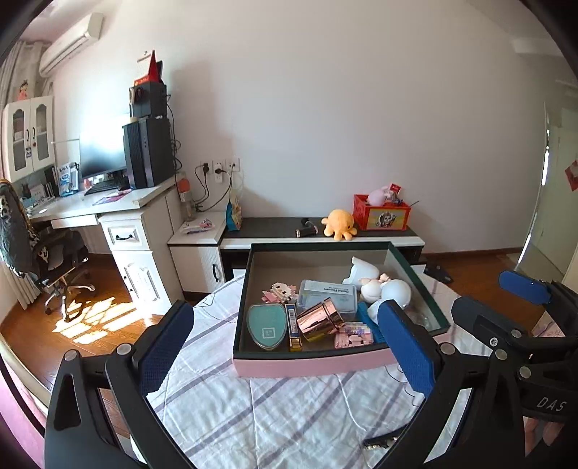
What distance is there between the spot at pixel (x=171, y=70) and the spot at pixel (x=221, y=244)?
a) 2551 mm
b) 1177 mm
b) 1177 mm
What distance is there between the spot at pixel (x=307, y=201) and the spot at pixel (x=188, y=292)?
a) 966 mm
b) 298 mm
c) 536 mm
a) 966 mm
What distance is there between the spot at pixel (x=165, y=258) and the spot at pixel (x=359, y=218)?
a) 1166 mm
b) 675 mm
a) 1166 mm
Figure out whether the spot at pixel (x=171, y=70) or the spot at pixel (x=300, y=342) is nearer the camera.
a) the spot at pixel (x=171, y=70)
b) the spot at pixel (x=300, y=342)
b) the spot at pixel (x=300, y=342)
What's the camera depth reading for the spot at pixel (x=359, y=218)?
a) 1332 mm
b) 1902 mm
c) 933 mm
a) 1332 mm
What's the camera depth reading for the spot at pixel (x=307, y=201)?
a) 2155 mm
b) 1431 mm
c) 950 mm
b) 1431 mm
